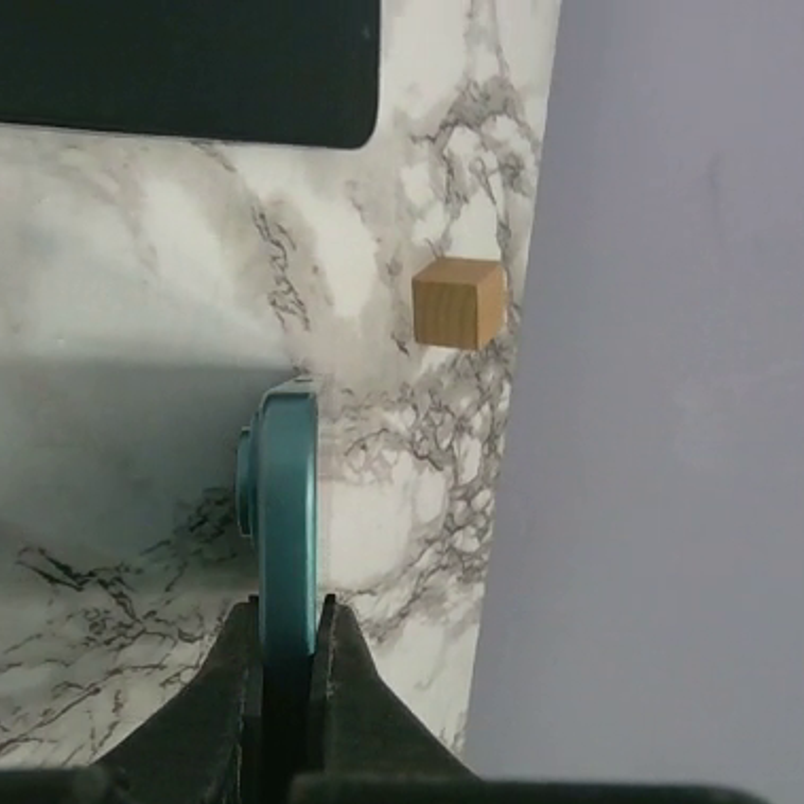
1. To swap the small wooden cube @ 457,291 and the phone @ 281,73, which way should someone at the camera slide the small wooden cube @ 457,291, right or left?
left
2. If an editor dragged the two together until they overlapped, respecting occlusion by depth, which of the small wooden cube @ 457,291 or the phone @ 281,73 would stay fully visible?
the phone
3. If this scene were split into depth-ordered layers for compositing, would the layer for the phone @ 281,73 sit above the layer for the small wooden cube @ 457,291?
yes
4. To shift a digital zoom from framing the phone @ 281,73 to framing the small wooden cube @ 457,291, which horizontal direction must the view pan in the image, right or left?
right
